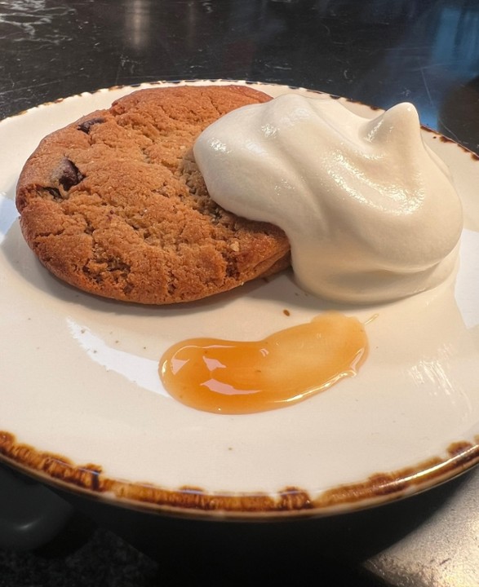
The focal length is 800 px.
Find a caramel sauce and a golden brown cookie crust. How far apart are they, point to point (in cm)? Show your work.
Caramel sauce: at (265, 366), depth: about 21.4 cm
Golden brown cookie crust: at (141, 203), depth: about 23.2 cm
Offset in the image plane: about 5.8 cm
Depth offset = 23.2 - 21.4 = 1.8 cm
Straight-line distance = sqrt(offset in the image plane^2 + depth offset^2) = sqrt(5.8^2 + 1.8^2) = 6.1 cm
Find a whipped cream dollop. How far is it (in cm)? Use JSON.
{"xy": [338, 194], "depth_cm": 21.8}
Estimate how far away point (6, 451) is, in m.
0.188
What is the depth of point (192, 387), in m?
0.208
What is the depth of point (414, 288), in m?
0.233
